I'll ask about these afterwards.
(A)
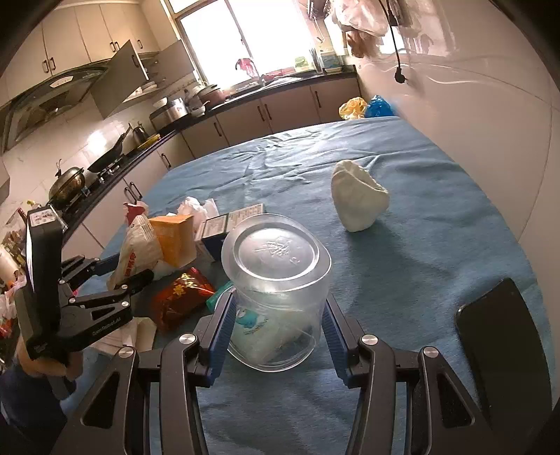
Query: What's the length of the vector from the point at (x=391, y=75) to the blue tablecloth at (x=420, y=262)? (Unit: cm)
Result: 82.7 centimeters
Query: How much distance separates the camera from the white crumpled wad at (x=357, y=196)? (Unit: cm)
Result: 18.2 centimeters
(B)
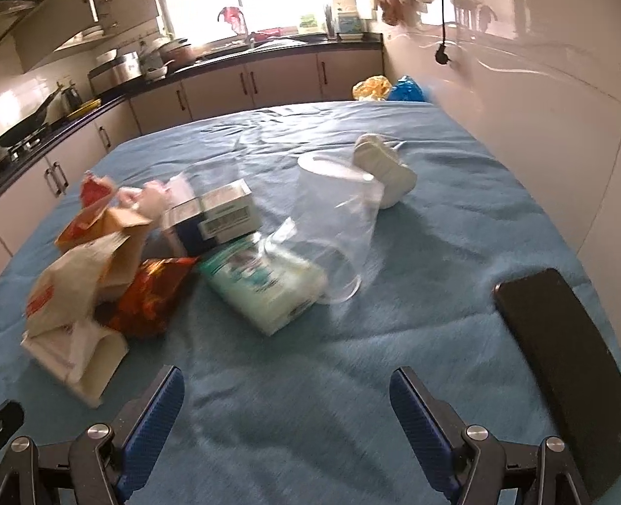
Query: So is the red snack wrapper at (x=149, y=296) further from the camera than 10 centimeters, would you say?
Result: yep
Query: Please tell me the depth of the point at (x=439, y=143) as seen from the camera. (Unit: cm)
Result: 38.0 centimeters
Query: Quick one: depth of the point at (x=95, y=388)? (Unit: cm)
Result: 14.4 centimeters
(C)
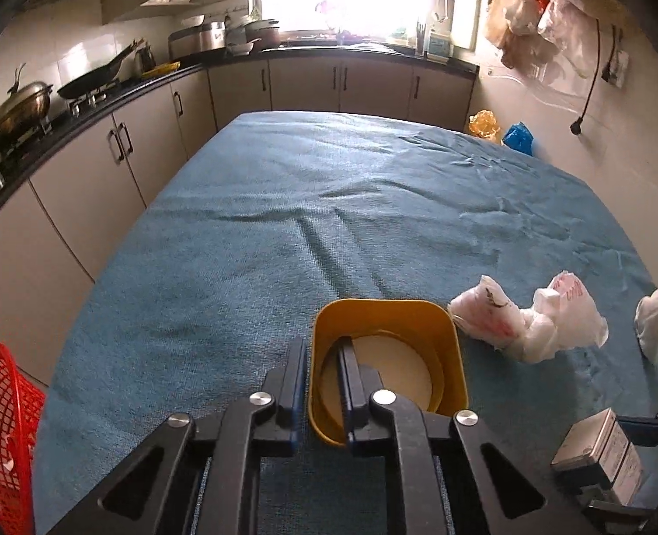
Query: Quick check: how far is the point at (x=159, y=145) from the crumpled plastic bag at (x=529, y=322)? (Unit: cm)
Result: 126.5 centimeters
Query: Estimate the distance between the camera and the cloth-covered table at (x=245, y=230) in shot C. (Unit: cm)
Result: 18.6 centimeters
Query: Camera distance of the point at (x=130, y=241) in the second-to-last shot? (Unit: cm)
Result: 19.0 centimeters
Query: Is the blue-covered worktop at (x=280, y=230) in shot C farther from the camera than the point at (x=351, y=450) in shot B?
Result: yep
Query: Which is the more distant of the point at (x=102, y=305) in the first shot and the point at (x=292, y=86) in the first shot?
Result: the point at (x=292, y=86) in the first shot
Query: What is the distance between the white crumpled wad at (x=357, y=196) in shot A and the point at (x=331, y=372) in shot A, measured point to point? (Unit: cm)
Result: 14.7 centimeters
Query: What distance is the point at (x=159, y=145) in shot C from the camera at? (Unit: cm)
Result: 89.3 centimeters
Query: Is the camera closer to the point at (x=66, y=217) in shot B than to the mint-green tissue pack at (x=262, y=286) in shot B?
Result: nope
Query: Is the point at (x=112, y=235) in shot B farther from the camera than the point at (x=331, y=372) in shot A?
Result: yep
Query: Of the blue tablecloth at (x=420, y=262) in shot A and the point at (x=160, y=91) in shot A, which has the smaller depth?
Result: the blue tablecloth at (x=420, y=262) in shot A
